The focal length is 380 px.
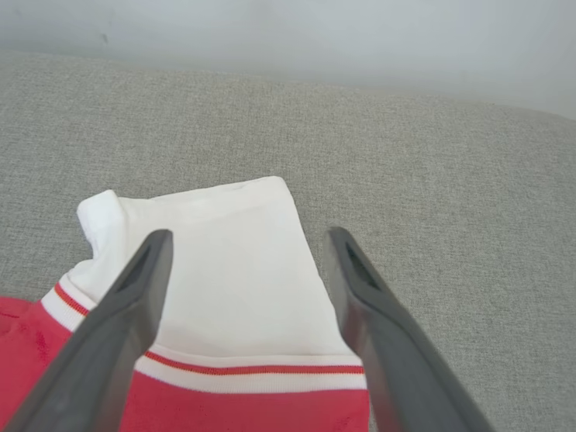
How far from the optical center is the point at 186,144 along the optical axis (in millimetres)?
248

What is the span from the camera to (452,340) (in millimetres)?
209

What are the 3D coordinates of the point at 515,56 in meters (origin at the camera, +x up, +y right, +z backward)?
(0.167, 0.236, -0.414)

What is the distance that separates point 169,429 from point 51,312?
76 mm

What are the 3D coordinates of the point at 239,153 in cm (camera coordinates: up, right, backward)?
(4.1, -3.2, -25.0)

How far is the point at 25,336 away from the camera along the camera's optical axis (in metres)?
0.17

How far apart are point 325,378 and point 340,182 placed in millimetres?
122

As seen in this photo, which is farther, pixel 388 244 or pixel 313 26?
pixel 313 26

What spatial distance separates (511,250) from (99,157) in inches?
10.46

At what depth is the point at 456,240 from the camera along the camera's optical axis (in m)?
0.24

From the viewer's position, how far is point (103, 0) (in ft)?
1.22

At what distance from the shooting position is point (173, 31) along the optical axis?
40.0 cm

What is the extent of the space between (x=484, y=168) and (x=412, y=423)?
0.851 ft

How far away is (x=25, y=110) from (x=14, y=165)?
0.164 ft

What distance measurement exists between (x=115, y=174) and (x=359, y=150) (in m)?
0.16

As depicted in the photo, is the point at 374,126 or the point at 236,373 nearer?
the point at 236,373

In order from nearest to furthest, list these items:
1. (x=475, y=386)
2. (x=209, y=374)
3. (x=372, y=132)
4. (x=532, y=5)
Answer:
1. (x=209, y=374)
2. (x=475, y=386)
3. (x=372, y=132)
4. (x=532, y=5)

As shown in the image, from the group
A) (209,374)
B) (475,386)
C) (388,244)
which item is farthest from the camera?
(388,244)

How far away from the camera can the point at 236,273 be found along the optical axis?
0.674ft

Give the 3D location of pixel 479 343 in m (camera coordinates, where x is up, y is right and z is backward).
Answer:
(-0.070, 0.104, -0.211)

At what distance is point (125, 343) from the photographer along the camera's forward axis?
0.07 metres

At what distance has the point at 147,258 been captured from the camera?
9.4cm

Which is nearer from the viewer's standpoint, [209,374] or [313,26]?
[209,374]
